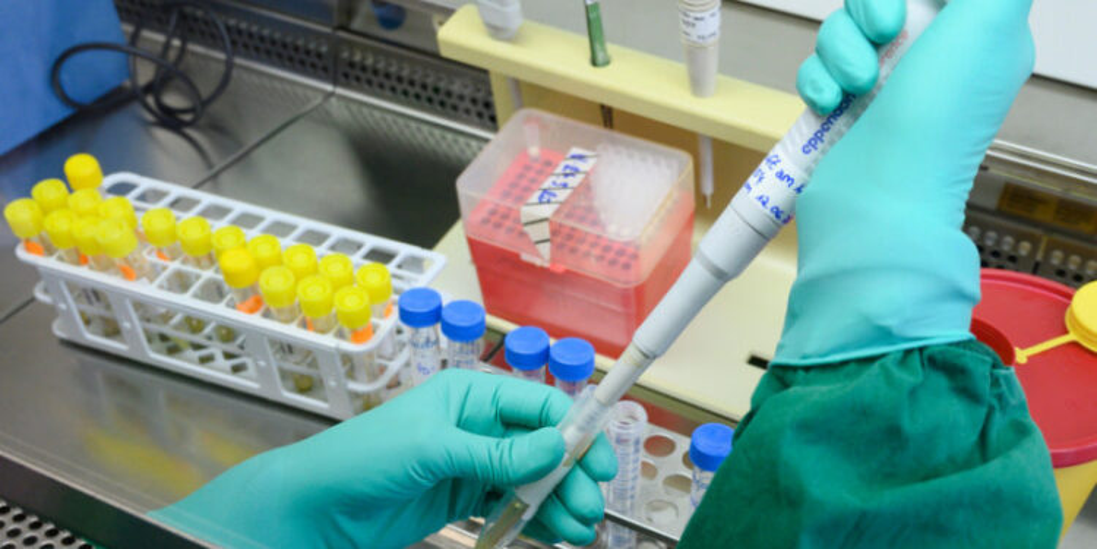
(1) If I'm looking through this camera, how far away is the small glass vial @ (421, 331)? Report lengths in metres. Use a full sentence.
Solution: The small glass vial @ (421, 331) lies at roughly 0.655 metres from the camera.
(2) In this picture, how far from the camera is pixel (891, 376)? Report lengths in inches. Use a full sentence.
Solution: Pixel (891, 376) is at a depth of 18.7 inches.
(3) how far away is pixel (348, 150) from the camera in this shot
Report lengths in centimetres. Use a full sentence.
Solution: In camera coordinates, pixel (348, 150) has a depth of 84.8 centimetres.
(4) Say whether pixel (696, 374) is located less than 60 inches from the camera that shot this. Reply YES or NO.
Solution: YES.
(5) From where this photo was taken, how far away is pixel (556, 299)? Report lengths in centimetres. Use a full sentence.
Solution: Seen from the camera, pixel (556, 299) lies at a depth of 70.4 centimetres.
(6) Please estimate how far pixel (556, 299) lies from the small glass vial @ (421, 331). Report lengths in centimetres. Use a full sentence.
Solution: The distance separating pixel (556, 299) and the small glass vial @ (421, 331) is roughly 7.5 centimetres.
